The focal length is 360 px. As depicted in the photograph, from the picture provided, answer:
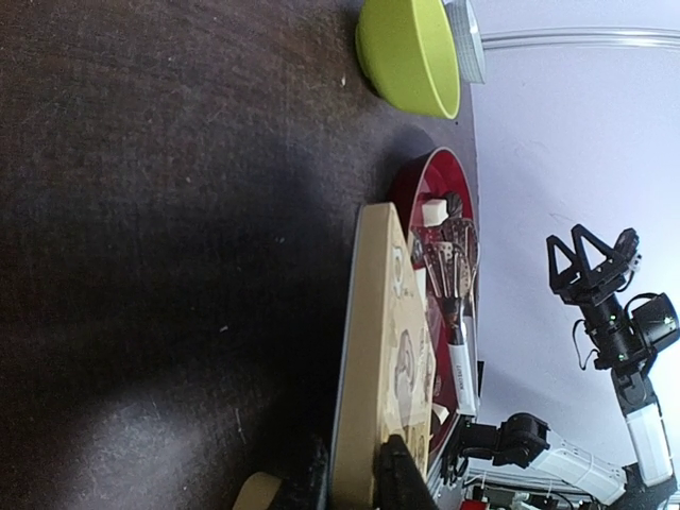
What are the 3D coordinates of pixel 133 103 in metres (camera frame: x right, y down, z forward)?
(-0.067, -0.050, 0.089)

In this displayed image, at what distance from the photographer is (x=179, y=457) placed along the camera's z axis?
106 mm

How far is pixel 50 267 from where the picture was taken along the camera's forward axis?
0.071m

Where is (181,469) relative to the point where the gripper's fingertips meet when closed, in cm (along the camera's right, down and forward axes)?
(-6.2, 2.1, 1.3)

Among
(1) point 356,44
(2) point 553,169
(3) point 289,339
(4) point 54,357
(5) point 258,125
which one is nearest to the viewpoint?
(4) point 54,357

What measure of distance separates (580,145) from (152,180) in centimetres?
75.4

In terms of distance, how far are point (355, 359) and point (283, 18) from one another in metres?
0.160

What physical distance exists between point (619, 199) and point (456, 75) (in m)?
0.547

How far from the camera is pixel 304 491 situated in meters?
0.064

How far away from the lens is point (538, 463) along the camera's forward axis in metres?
0.465

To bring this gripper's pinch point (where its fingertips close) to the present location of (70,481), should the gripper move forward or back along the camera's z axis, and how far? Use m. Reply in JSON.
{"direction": "back", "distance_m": 0.024}

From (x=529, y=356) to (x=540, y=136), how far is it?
18.30 inches

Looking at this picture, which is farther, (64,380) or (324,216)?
(324,216)

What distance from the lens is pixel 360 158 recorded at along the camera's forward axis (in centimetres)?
22.1

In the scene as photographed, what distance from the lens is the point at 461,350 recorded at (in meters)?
0.345

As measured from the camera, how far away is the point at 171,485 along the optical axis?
0.102 meters

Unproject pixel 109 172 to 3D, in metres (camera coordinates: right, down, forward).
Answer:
(-0.069, -0.027, 0.086)

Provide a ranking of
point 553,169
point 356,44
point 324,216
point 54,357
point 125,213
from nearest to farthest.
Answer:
point 54,357 → point 125,213 → point 324,216 → point 356,44 → point 553,169

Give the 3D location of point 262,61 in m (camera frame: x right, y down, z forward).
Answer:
(-0.038, -0.091, 0.138)

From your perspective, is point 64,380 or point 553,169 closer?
point 64,380

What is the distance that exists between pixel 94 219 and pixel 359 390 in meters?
0.090

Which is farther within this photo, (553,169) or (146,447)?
(553,169)

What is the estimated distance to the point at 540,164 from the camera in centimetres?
63.8

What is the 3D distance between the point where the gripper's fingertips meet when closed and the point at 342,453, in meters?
0.012

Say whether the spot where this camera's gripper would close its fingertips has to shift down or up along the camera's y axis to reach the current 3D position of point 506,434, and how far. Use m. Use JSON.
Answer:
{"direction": "down", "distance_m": 0.221}

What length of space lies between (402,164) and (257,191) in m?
0.176

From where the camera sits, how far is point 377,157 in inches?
9.63
